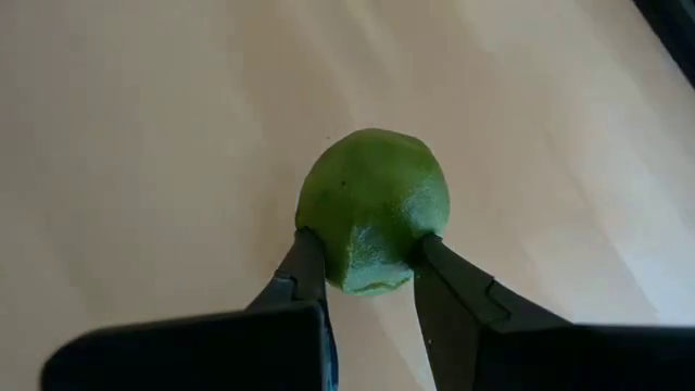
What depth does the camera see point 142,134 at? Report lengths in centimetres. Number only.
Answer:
21.0
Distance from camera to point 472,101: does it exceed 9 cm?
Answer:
Yes
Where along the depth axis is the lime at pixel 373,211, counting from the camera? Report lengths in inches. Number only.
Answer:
3.9
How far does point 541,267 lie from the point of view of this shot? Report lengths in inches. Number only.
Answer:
8.4
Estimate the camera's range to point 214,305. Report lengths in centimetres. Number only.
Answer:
20.4
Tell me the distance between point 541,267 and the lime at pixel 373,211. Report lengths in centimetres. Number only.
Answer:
16.5
